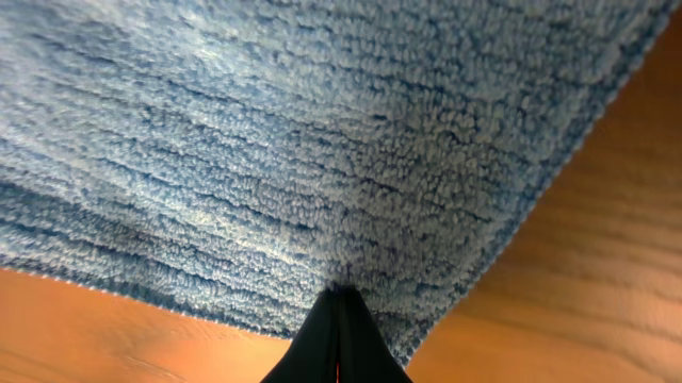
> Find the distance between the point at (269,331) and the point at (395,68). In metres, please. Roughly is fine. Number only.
0.08
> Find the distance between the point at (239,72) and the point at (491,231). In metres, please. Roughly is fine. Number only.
0.07
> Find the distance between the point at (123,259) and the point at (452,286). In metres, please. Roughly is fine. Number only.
0.09
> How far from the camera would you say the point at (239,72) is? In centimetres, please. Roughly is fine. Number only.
7
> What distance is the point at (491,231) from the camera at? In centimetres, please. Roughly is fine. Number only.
8
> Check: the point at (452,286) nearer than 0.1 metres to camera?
yes
